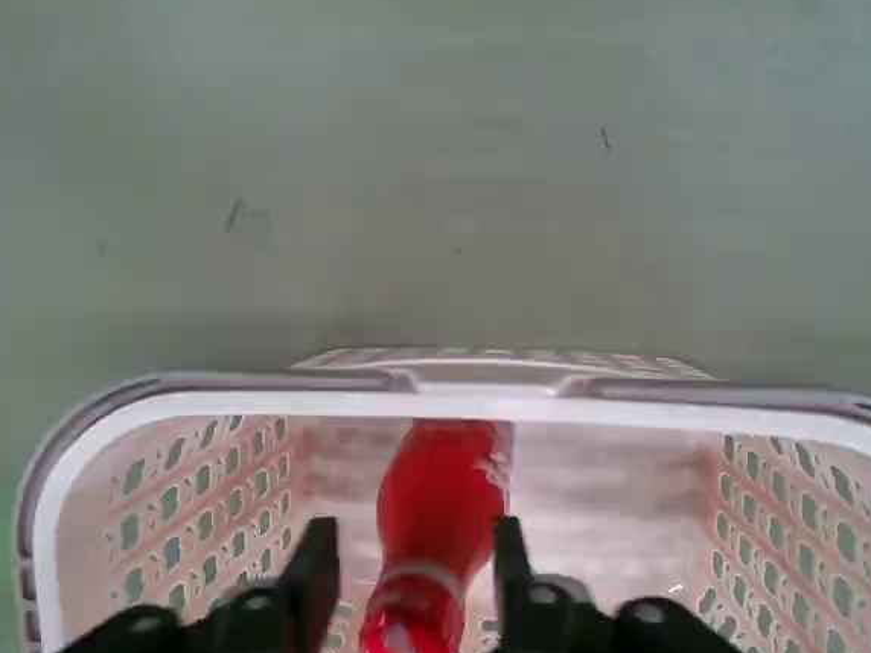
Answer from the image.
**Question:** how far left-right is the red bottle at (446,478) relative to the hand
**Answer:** right: 0.3 inches

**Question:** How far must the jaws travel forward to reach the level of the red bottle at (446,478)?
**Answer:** 0.5 inches

